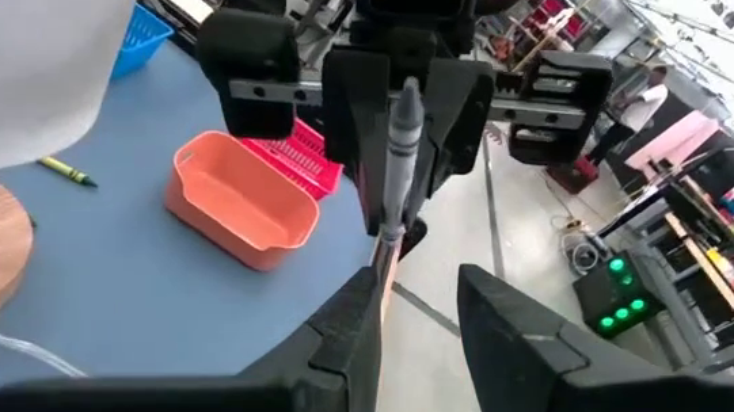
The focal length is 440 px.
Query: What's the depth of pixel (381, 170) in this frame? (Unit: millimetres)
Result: 176 mm
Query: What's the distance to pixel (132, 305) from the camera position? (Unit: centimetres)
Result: 38.2 cm
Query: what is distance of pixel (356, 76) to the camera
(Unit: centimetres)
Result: 19.3 cm
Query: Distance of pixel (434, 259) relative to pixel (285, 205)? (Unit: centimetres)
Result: 209.5 cm
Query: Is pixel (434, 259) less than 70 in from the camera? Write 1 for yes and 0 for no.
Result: 0
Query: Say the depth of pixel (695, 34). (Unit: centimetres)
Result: 381.1 cm
